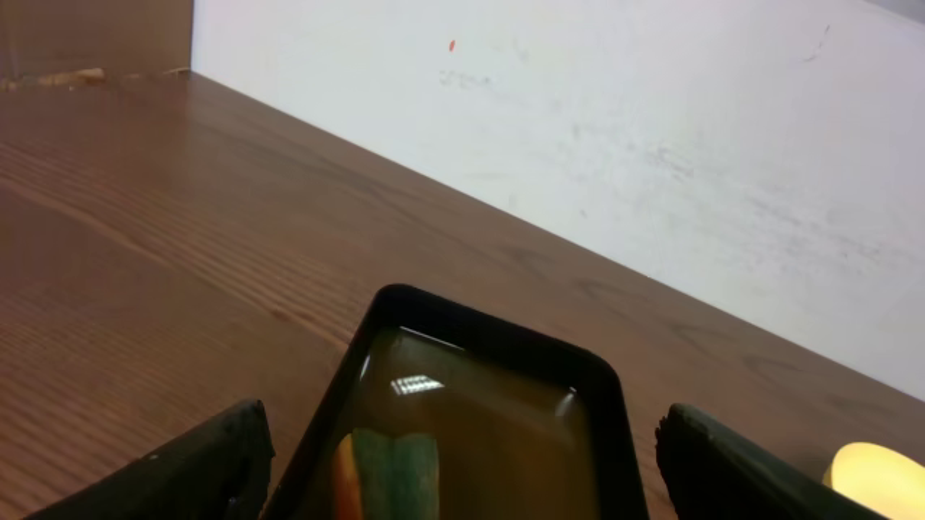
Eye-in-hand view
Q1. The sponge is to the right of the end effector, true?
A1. No

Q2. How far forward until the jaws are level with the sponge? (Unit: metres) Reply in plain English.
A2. About 0.092 m, forward only.

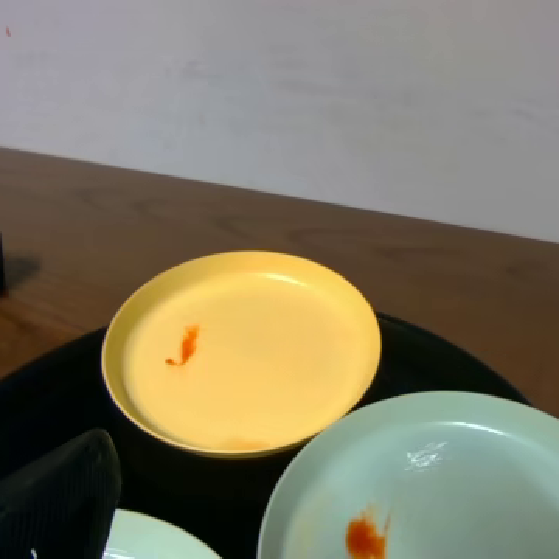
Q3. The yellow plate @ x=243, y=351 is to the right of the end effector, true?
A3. No

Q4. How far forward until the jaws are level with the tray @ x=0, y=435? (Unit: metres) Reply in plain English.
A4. About 0.154 m, forward only.

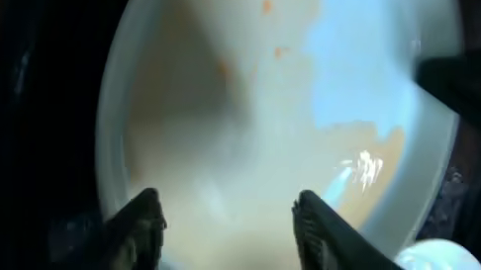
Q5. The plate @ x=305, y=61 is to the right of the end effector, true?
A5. Yes

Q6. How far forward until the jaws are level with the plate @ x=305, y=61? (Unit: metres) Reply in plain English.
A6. About 0.062 m, forward only.

